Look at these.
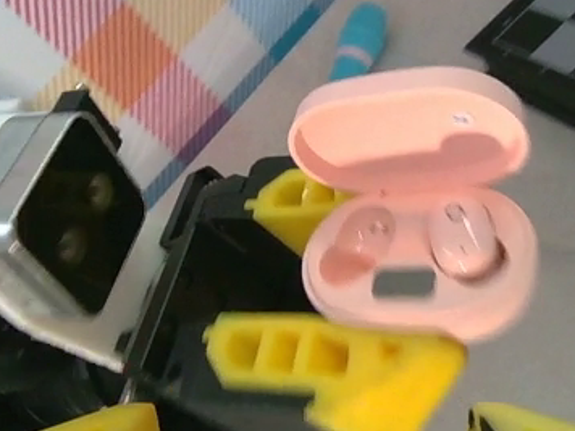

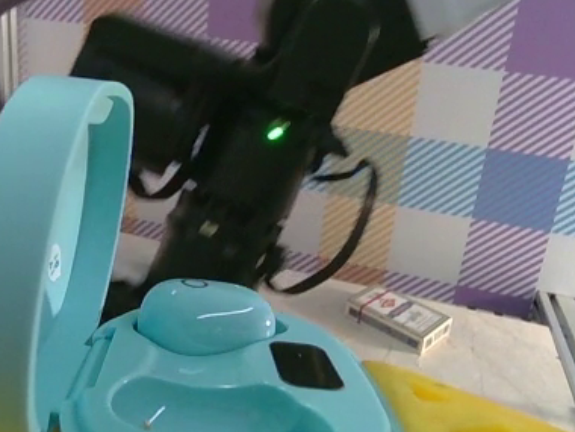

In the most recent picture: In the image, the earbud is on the left.
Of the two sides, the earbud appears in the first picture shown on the right.
